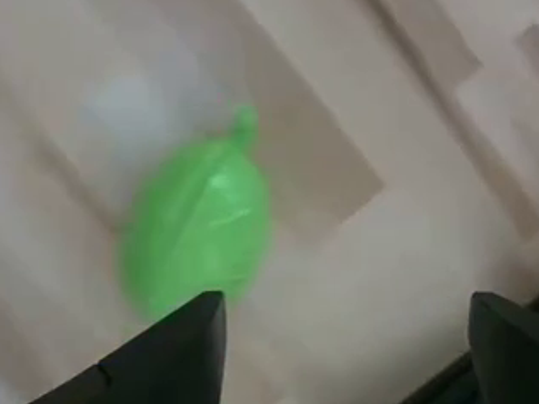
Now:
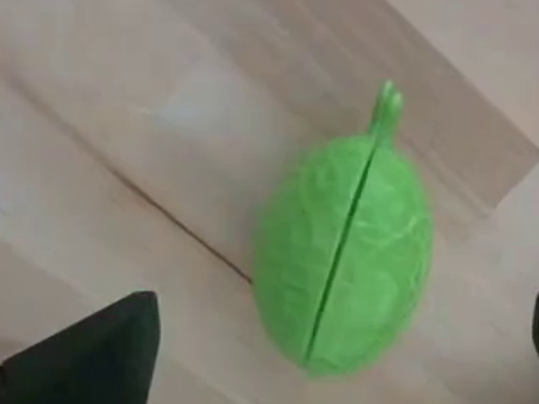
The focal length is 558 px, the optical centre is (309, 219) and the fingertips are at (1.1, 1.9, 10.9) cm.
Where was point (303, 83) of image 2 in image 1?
[200, 96]
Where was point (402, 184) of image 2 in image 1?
[243, 183]
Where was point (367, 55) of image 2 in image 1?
[252, 82]
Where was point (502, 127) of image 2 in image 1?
[354, 158]
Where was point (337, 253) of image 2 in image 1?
[178, 226]
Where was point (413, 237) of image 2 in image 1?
[240, 225]
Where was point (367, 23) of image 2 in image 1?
[256, 57]
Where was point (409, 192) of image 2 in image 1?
[247, 190]
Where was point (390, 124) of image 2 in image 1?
[244, 135]
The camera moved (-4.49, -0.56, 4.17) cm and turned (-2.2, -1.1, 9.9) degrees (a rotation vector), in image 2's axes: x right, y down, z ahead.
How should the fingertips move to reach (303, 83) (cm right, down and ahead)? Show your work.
Same point in image 1: (200, 96)
Lens distortion: small
Corrected for the turn = (200, 96) rotated by (2.2, 1.1, -9.9) degrees = (189, 94)
Shift in x = 189 - 303 = -114 px
Pixels from centre = 189 - 309 = -120 px
Depth = (focal length × move right - pixels from centre × move ahead) / shift = (558 × (-4.49) - (-120) × 4.17) / (-114) = (-2505.42 - (-500.4)) / (-114) = -2005.02 / (-114) = 17.6 cm
Right of the camera = (x - centre x) × depth / focal length = (303 - 309) × 17.6 / 558 = -0.2 cm
Down from the camera = (y - centre y) × depth / focal length = (83 - 219) × 17.6 / 558 = -4.3 cm
From the fingertips = (right, down, depth) - fingertips = (-0.2, -4.3, 17.6) - (1.1, 1.9, 10.9) = (-1.3, -6.2, 6.7) cm
Would the fingertips close on that exact spot? no
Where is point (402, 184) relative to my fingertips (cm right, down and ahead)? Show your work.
Same point in image 1: (243, 183)
Lens distortion: small
Corrected for the turn = (243, 183) rotated by (2.2, 1.1, -9.9) degrees = (247, 173)
Shift in x = 247 - 402 = -155 px
Pixels from centre = 247 - 309 = -62 px
Depth = (focal length × move right - pixels from centre × move ahead) / shift = (558 × (-4.49) - (-62) × 4.17) / (-155) = (-2505.42 - (-258.54)) / (-155) = -2246.88 / (-155) = 14.5 cm
Right of the camera = (x - centre x) × depth / focal length = (402 - 309) × 14.5 / 558 = 2.4 cm
Down from the camera = (y - centre y) × depth / focal length = (184 - 219) × 14.5 / 558 = -0.9 cm
From the fingertips = (right, down, depth) - fingertips = (2.4, -0.9, 14.5) - (1.1, 1.9, 10.9) = (1.3, -2.8, 3.6) cm
Would the fingertips close on that exact spot? no
